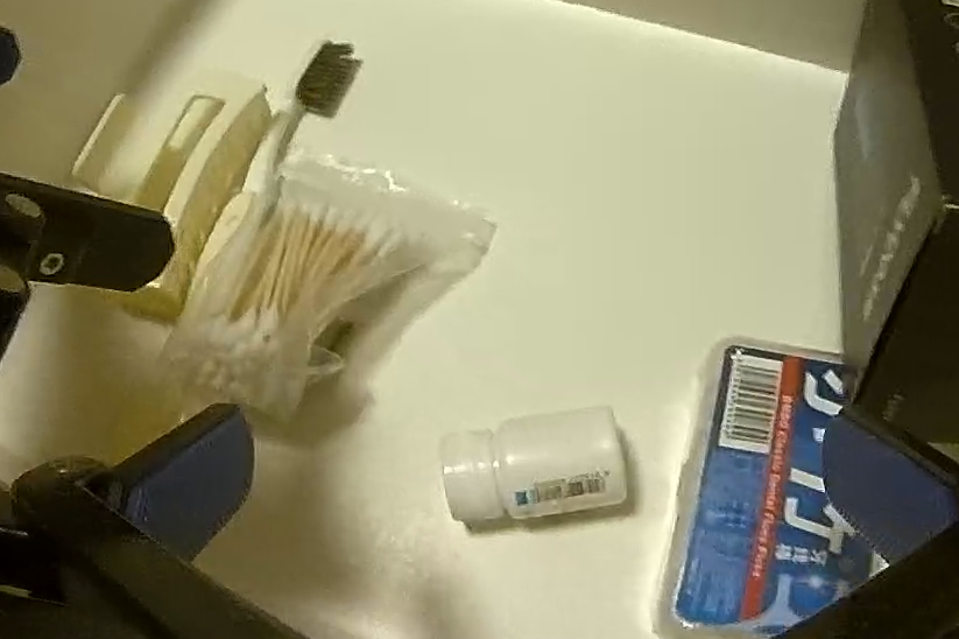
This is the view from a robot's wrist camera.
what is distance of the white bottle at 550,463 to the camera
Reply in plain English.

Depth: 21.9 cm.

how long is the thing, the white bottle at 550,463
Reply in plain English.

I make the white bottle at 550,463 about 4.8 cm.

Does the white bottle at 550,463 stretch wider than 4 cm? Return a boolean.

false

